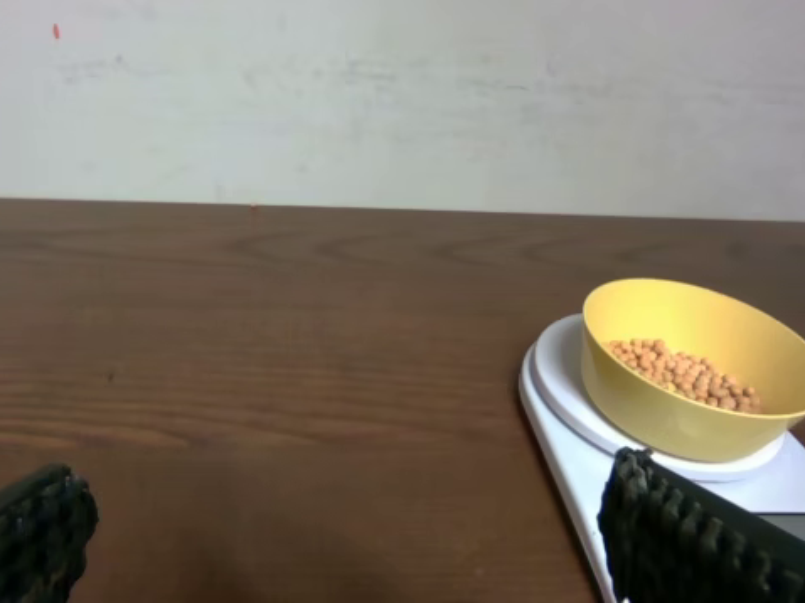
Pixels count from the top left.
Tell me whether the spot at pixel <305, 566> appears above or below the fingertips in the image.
below
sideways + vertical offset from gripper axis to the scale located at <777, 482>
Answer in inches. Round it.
9 inches right and 6 inches down
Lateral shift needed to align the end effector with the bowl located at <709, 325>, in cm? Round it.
22 centimeters right
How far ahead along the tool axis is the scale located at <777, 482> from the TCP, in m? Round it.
0.15 meters
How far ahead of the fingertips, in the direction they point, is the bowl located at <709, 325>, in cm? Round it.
22 centimeters
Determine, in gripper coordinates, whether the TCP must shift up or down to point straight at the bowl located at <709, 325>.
down
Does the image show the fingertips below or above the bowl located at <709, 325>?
below
